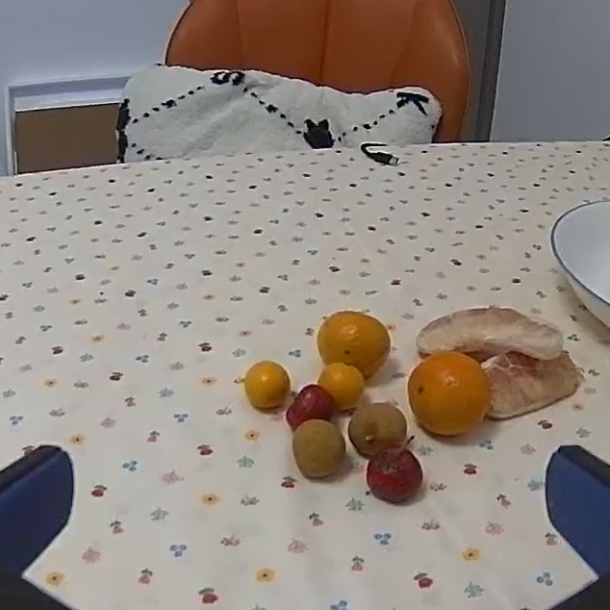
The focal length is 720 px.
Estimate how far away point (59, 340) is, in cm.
41.1
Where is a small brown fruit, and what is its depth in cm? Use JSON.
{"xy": [377, 427], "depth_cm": 33.1}
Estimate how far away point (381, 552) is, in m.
0.29
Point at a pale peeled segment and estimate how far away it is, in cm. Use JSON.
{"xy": [478, 331], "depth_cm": 38.8}
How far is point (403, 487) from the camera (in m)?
0.31
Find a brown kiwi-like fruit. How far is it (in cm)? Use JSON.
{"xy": [318, 444], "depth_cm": 31.9}
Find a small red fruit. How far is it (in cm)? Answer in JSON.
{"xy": [393, 474], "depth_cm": 30.8}
